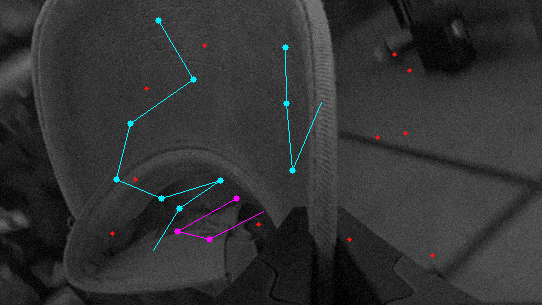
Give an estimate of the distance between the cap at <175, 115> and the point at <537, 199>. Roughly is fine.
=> 2076 mm
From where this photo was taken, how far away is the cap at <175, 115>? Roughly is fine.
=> 185 mm
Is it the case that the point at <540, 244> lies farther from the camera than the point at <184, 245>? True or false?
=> true
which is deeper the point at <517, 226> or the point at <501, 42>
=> the point at <501, 42>
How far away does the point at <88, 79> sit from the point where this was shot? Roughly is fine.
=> 176 mm
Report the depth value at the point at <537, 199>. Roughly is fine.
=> 1777 mm
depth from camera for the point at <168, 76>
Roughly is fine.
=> 176 mm
